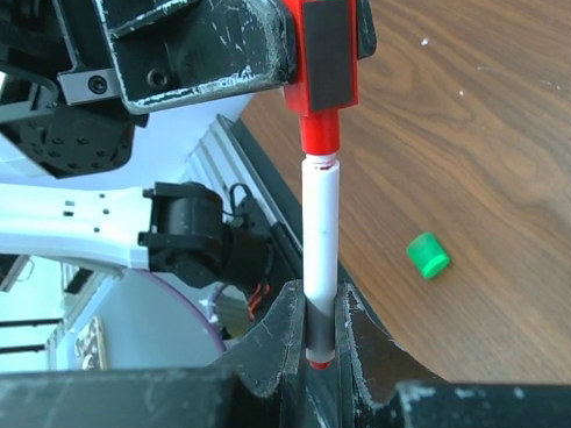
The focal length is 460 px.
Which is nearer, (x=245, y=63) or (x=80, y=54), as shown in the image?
(x=245, y=63)

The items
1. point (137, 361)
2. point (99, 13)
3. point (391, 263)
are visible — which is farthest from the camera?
point (137, 361)

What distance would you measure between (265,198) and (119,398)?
1.778 ft

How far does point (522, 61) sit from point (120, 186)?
0.597 m

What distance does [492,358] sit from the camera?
314 mm

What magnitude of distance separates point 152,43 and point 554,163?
0.998ft

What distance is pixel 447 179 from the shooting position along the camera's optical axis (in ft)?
1.290

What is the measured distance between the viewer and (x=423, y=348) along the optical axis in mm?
356

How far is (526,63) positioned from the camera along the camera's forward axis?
37.4cm

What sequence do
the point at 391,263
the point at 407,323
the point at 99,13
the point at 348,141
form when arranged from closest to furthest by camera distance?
the point at 99,13 → the point at 407,323 → the point at 391,263 → the point at 348,141

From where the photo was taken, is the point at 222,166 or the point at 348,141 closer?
the point at 348,141

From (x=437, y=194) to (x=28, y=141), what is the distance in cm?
30.6

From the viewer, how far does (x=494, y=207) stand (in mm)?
351

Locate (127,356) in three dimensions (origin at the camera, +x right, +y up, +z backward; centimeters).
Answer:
(-23.5, -21.3, -69.1)

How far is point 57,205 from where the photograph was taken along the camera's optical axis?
0.407 metres

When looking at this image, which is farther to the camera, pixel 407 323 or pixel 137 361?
pixel 137 361

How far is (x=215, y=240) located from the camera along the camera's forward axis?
432 mm

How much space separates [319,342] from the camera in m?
0.127

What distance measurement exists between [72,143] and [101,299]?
0.613 meters

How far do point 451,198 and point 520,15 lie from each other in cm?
17.5

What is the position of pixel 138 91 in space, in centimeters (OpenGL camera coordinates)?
(-4.5, 3.7, -14.6)

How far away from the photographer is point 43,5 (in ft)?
0.741

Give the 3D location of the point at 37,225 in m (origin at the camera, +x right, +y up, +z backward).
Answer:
(-0.205, -0.010, -0.396)
